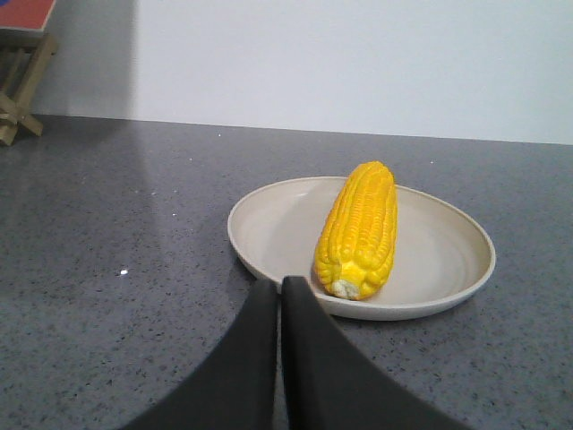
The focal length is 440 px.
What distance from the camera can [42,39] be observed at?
0.628 m

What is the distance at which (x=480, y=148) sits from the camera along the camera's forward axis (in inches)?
24.79

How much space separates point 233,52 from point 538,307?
0.509m

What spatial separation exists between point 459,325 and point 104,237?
27.8 centimetres

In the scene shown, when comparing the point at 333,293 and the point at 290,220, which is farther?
the point at 290,220

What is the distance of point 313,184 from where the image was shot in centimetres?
44.3

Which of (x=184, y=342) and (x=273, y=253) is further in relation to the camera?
(x=273, y=253)

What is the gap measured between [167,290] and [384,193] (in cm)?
18.4

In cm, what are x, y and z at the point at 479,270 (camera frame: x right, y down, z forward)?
(14.1, 5.2, 30.7)

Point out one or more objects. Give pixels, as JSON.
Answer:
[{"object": "wooden stand", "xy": [18, 89]}]

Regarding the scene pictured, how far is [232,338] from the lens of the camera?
8.6 cm

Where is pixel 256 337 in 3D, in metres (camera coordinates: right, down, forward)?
(-0.004, 0.027, 0.086)

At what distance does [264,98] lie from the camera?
671 mm

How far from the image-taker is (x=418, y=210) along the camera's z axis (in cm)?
41.1

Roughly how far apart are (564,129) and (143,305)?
0.651 m

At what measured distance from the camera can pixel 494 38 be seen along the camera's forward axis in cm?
60.7

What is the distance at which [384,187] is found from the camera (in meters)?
0.366

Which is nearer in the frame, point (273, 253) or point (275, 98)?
point (273, 253)
